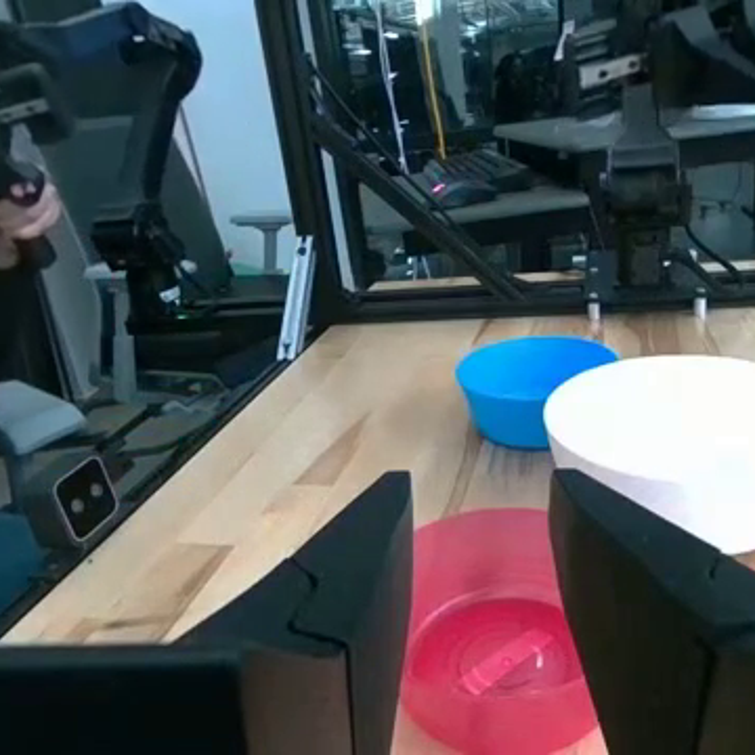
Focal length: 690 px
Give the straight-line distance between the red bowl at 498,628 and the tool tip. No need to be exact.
It measures 24 cm.
